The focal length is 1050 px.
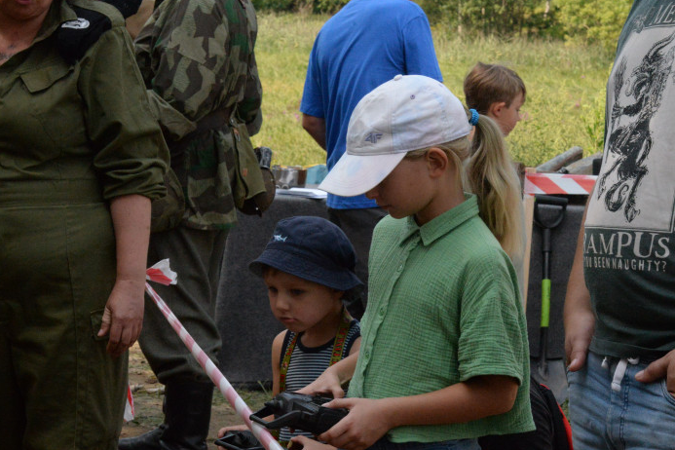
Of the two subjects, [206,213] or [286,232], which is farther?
[206,213]

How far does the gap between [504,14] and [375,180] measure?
4089 centimetres

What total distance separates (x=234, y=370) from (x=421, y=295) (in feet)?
13.6

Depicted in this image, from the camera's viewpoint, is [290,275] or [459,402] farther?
[290,275]

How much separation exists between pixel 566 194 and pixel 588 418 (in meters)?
4.30

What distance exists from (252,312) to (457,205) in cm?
399

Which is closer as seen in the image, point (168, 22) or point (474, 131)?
point (474, 131)

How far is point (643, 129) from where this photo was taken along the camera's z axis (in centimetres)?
193

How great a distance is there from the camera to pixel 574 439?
2114 mm

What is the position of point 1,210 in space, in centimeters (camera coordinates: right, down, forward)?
(-90, -4, 284)

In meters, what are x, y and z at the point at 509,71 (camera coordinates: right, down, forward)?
(0.99, -0.88, 6.05)

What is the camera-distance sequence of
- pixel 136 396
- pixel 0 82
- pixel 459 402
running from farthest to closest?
1. pixel 136 396
2. pixel 0 82
3. pixel 459 402

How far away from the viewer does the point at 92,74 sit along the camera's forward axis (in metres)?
2.91

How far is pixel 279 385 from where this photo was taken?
10.00ft

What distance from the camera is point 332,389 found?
2565mm

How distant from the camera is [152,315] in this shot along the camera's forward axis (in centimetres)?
447

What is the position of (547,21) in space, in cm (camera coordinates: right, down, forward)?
(856, -825, 4280)

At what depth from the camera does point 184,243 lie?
14.4 feet

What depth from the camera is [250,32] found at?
4366 millimetres

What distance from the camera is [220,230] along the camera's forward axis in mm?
4454

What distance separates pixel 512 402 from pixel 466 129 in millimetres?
612

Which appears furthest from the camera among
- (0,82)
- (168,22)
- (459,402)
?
(168,22)

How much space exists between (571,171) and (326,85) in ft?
8.15
